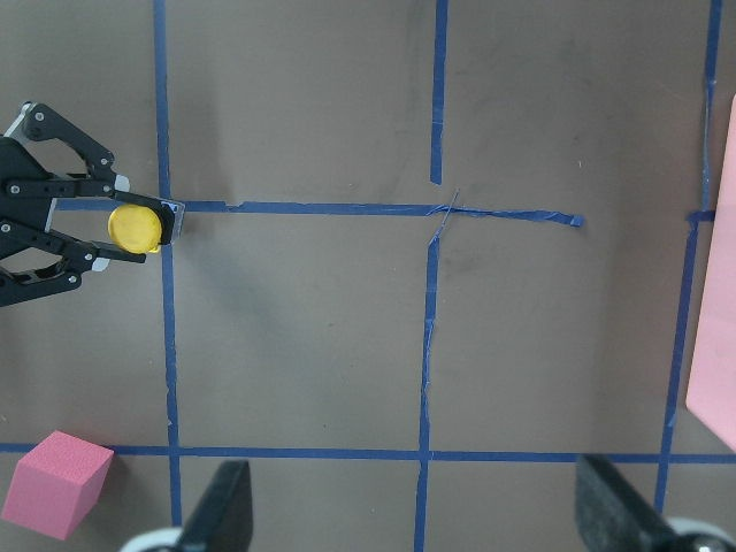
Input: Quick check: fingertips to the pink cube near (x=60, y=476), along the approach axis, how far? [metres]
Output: ~0.283 m
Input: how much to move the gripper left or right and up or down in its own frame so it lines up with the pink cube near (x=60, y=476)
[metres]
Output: Left by 0.283 m; down by 0.145 m
